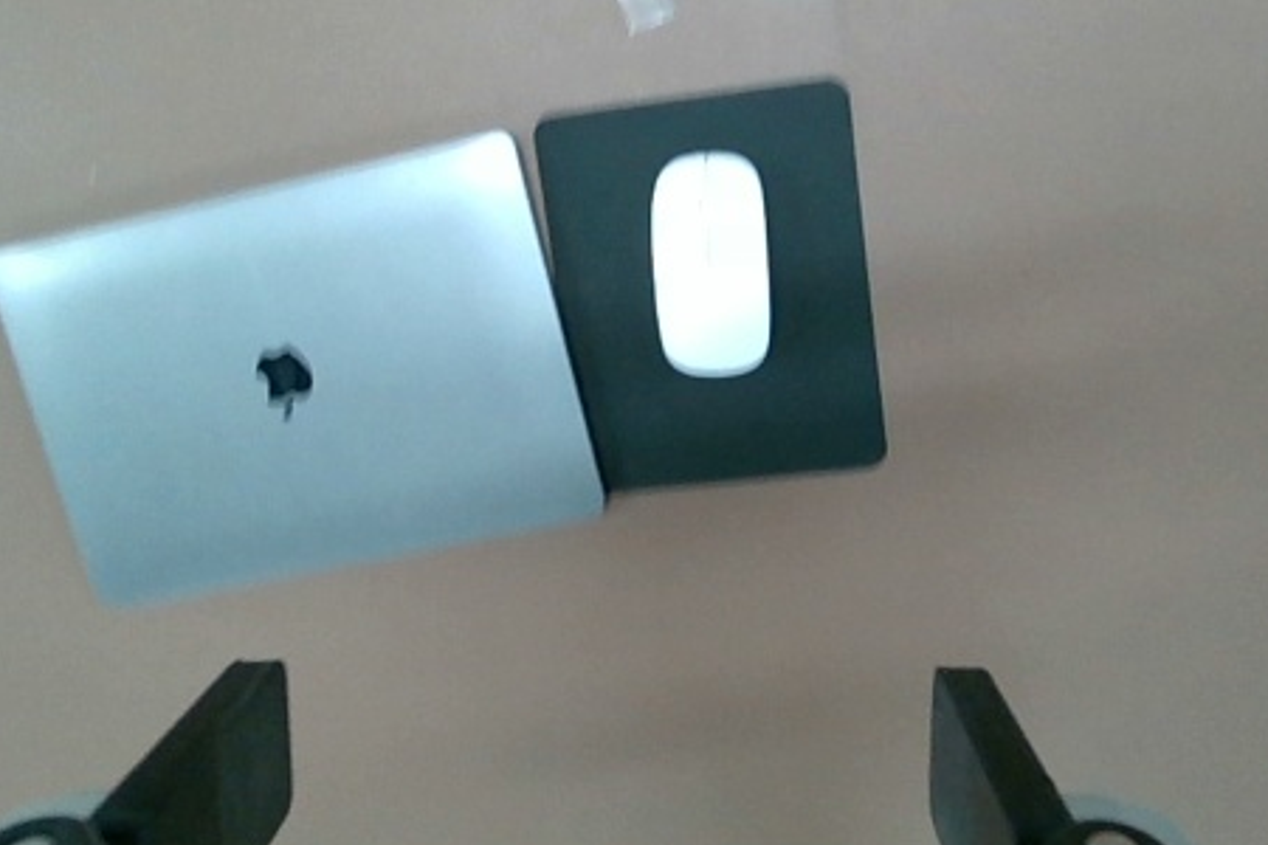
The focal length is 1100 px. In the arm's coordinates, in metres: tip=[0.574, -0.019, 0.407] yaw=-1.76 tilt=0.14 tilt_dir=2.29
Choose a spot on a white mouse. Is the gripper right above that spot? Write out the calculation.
White mouse: at (708, 212)
Where the gripper would land: (732, 242)
Gap right in the picture ≈ -0.012 m
Gap up in the picture ≈ 0.015 m
Picture right, in the arm's axes = (cos(yaw), sin(yaw)) = (cos(-1.76), sin(-1.76)) = (-0.188, -0.982)
Picture up, in the arm's axes = (-sin(yaw), cos(yaw)) = (0.982, -0.188)
Move = gap right × picture right + gap up × picture up = -0.012 × (-0.188, -0.982) + 0.015 × (0.982, -0.188) = (0.017, 0.009) m
New position = tip + move = (0.574, -0.019) + (0.017, 0.009) = (0.591, -0.010) m
Distance to move = √(0.017² + 0.009²) = 0.019 m
Lined up (within 0.02 m)? 0.019 < 0.02, so yes
